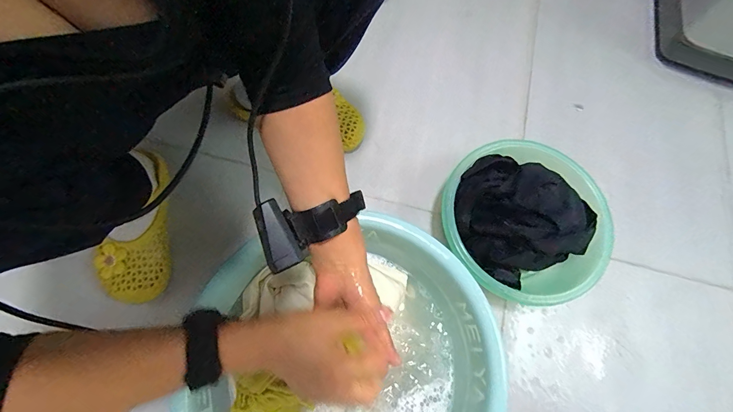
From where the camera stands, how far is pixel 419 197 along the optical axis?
2.001 feet

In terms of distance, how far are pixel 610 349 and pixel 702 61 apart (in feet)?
2.16

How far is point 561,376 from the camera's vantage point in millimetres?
530

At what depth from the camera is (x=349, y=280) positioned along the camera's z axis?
361 millimetres

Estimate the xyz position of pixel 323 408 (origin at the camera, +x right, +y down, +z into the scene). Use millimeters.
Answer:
(-55, 262, 453)

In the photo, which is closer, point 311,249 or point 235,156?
point 311,249

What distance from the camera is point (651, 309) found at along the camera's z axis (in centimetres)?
57.7

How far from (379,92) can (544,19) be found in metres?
0.47

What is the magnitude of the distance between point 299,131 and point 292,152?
0.02m

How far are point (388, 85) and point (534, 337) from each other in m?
0.52

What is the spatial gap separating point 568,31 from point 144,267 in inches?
39.32

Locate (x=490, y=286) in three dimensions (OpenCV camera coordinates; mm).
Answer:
(175, 114, 495)

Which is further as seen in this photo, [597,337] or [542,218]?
[597,337]

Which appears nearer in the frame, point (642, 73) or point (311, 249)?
point (311, 249)

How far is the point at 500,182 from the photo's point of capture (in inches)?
20.20

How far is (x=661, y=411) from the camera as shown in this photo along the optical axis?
521 millimetres

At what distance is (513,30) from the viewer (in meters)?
0.78

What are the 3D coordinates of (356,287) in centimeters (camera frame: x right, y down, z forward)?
(-1.1, 8.4, 36.0)

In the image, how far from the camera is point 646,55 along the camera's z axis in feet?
2.54

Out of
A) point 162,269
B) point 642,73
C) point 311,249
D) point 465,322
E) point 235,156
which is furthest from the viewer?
point 642,73

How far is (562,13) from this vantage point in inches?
32.44

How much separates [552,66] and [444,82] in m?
0.31

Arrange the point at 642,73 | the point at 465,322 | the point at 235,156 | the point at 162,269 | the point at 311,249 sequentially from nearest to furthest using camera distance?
the point at 311,249
the point at 465,322
the point at 162,269
the point at 235,156
the point at 642,73
